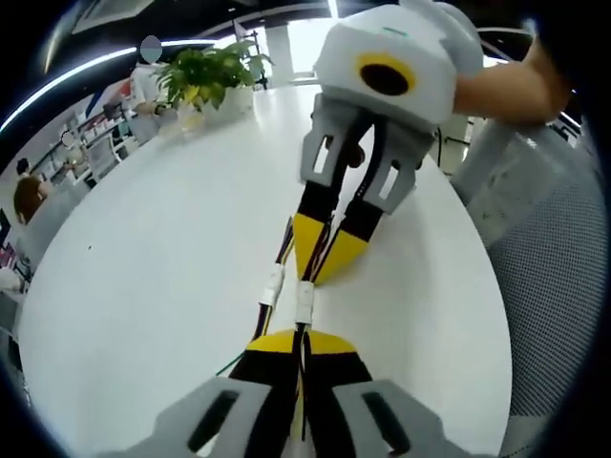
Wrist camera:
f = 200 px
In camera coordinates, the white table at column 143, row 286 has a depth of 6.3 in.
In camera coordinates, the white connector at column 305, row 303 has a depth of 5.4 in.
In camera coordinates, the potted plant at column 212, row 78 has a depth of 16.5 in.
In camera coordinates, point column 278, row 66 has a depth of 134.6 in.
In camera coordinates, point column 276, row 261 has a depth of 6.4 in.
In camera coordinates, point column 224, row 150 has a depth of 14.6 in.
